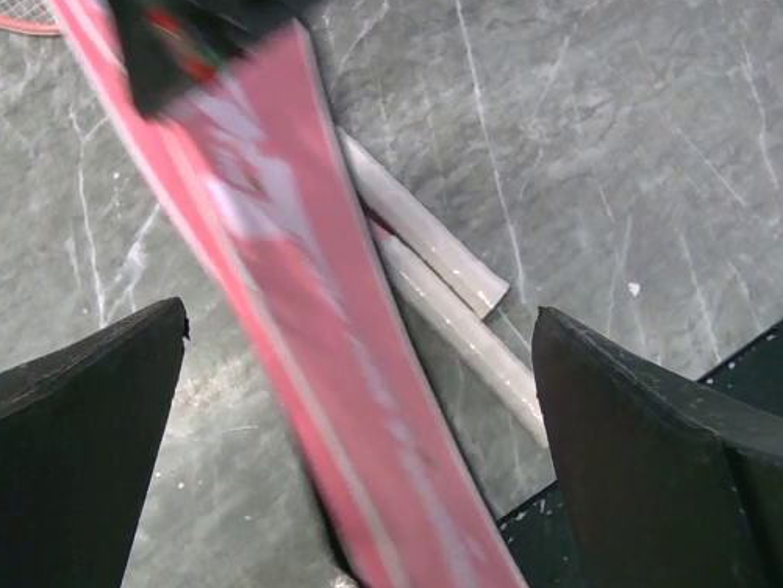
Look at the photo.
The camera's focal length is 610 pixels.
The gripper's remaining advance to be level with the white tube at (449, 257) is 168 mm.
From the hand's current position, the white tube at (449, 257) is to the right.
